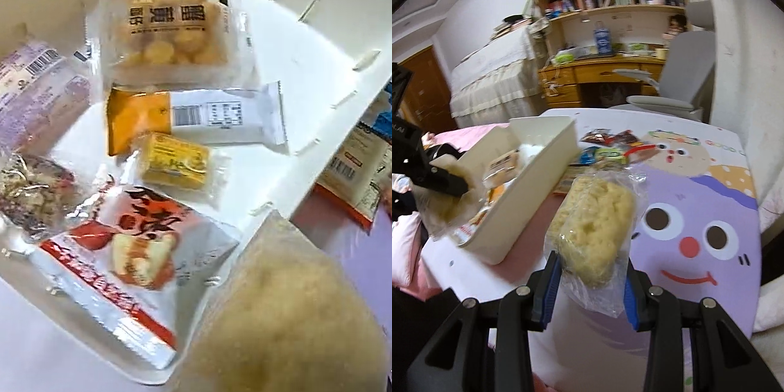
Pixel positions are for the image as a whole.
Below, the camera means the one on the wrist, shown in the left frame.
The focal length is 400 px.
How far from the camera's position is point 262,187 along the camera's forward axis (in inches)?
11.38

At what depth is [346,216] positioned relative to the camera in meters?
0.297

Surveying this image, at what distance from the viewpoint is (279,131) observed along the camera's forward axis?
29.3 centimetres

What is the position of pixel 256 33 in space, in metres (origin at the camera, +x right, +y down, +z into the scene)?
(0.045, -0.146, 0.329)

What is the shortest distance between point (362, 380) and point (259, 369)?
26mm

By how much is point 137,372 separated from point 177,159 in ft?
0.462

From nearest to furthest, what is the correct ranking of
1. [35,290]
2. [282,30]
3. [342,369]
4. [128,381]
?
1. [342,369]
2. [35,290]
3. [128,381]
4. [282,30]

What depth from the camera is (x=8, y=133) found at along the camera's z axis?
24.7 centimetres

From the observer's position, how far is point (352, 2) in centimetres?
28.9

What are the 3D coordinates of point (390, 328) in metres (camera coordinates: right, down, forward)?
(0.155, 0.105, 0.278)

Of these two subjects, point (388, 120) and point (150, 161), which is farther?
point (388, 120)

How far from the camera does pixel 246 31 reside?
0.297 m

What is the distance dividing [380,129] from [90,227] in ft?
0.775

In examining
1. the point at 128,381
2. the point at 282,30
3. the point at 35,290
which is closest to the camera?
the point at 35,290

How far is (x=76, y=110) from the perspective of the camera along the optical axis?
28.2 centimetres

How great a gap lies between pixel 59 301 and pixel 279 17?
0.974 feet

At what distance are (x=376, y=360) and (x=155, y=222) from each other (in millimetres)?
158

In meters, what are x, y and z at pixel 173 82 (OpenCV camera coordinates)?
(-0.019, -0.083, 0.281)

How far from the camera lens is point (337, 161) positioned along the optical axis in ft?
0.969

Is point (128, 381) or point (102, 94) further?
point (102, 94)

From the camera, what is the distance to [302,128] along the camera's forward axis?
1.014 feet

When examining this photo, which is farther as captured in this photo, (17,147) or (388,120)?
(388,120)
